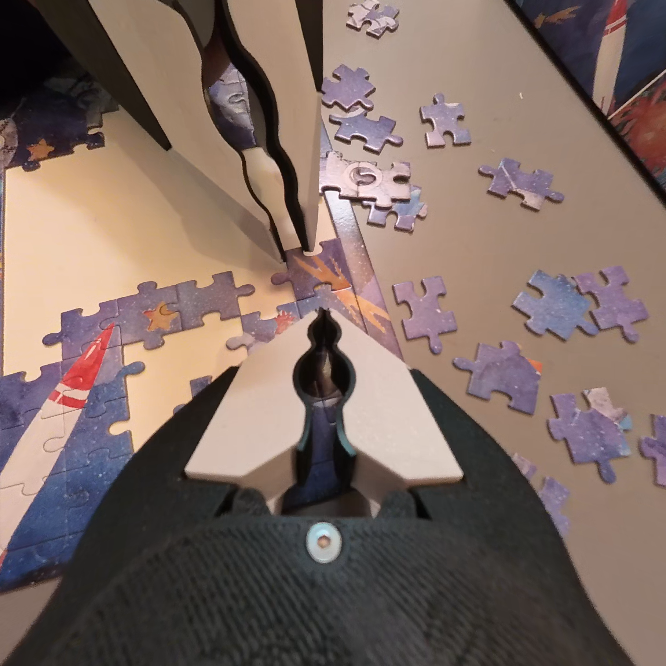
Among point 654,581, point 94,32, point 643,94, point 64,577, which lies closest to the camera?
point 64,577

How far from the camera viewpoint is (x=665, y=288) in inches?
6.46

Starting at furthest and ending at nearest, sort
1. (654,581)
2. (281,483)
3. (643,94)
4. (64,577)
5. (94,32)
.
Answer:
1. (643,94)
2. (654,581)
3. (94,32)
4. (281,483)
5. (64,577)

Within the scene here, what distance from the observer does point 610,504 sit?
135 mm

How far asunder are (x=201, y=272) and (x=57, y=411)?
0.326 feet

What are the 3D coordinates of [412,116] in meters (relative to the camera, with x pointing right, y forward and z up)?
(0.051, 0.196, 0.141)

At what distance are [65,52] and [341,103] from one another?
0.624 ft

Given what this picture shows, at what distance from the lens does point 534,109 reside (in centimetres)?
19.7

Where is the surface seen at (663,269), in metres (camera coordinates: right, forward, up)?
(0.180, 0.167, 0.034)

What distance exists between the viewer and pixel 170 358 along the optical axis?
0.497 ft

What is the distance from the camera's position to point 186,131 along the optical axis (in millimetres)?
111

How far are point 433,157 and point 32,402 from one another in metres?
0.261

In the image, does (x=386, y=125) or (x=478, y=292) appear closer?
(x=478, y=292)

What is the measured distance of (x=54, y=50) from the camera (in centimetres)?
19.2

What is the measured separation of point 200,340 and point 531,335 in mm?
173

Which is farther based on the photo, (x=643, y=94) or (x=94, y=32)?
(x=643, y=94)

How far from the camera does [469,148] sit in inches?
7.44

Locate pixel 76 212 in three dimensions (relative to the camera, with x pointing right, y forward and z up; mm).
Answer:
(-154, 174, 72)

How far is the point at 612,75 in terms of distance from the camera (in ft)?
0.606

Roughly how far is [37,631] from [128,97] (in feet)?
0.463

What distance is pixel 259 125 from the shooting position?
0.153 metres

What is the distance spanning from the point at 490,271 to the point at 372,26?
7.80 inches

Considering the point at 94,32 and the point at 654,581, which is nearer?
the point at 94,32
